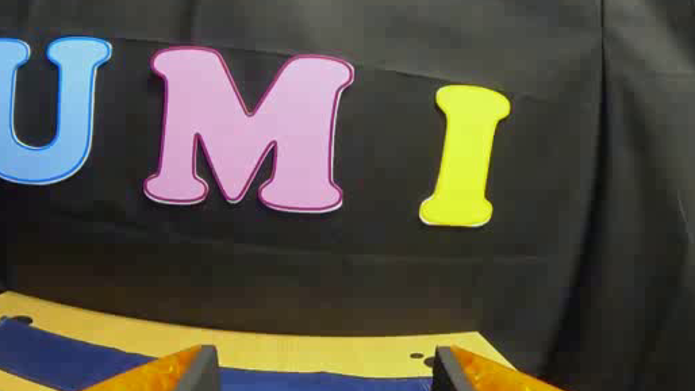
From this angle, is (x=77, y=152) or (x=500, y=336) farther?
(x=500, y=336)

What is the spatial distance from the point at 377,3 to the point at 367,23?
56mm

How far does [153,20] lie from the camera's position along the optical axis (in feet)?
2.072

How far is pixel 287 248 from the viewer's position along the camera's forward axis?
0.757 m

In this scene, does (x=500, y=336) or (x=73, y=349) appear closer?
(x=73, y=349)

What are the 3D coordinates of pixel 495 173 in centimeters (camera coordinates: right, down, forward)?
(29.8, -4.5, 83.3)

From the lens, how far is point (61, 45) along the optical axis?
1.939 feet

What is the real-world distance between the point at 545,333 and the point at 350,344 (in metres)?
0.520

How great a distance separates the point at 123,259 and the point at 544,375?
3.465ft

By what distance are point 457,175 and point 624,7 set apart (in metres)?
0.696

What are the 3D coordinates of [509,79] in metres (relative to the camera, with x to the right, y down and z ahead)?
(0.335, -0.263, 0.813)

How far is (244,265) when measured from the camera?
750 millimetres

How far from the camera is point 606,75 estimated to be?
34.98 inches

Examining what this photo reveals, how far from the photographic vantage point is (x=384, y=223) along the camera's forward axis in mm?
788

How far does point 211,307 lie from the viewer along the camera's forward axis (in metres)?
0.762

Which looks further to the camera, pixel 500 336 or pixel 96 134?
pixel 500 336

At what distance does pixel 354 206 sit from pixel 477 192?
0.252 metres

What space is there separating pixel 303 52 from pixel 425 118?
25.8cm

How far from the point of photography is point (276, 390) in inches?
23.62

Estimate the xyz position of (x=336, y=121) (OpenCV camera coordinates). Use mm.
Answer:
(-19, -144, 728)

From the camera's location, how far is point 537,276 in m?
0.918
